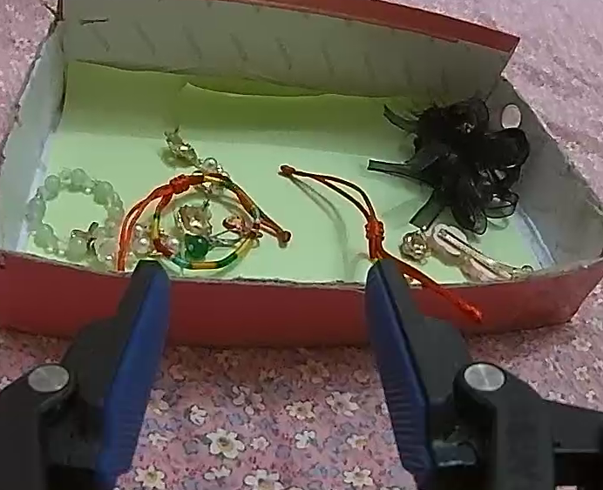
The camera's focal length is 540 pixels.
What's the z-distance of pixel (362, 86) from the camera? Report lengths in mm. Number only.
312
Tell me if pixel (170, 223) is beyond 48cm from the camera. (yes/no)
no
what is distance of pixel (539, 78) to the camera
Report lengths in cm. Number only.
45.4
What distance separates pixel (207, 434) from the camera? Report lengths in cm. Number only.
17.7
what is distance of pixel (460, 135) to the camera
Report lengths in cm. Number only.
28.4
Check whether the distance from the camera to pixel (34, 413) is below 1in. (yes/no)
no
